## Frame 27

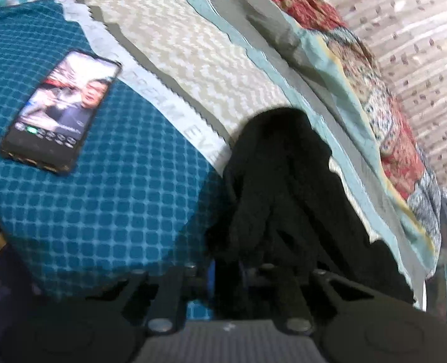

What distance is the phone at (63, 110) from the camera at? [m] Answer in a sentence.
The camera's distance to the phone at (63, 110) comes out to 0.164 meters.
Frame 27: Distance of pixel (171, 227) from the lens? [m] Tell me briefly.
The depth of pixel (171, 227) is 0.178 meters.
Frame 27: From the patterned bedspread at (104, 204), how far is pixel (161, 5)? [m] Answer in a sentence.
As the crow flies, the patterned bedspread at (104, 204) to pixel (161, 5) is 0.409 meters.
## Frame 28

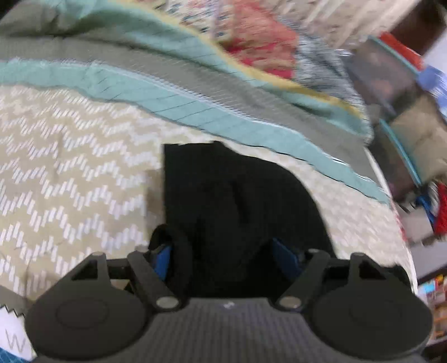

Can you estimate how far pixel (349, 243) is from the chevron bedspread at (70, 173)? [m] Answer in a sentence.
The distance of the chevron bedspread at (70, 173) from pixel (349, 243) is about 0.418 meters.
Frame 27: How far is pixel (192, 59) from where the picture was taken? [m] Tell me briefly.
The range from the camera to pixel (192, 59) is 0.314 meters.
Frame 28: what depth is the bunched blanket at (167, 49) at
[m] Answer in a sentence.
The bunched blanket at (167, 49) has a depth from the camera of 0.341 meters.
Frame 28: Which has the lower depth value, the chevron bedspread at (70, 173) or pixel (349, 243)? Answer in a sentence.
Between the chevron bedspread at (70, 173) and pixel (349, 243), the one more in the foreground is the chevron bedspread at (70, 173).
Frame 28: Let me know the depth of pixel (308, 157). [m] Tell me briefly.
In camera coordinates, pixel (308, 157) has a depth of 0.394 meters.
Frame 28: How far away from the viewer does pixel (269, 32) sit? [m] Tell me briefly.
Along the camera's viewing axis, pixel (269, 32) is 0.424 meters out.
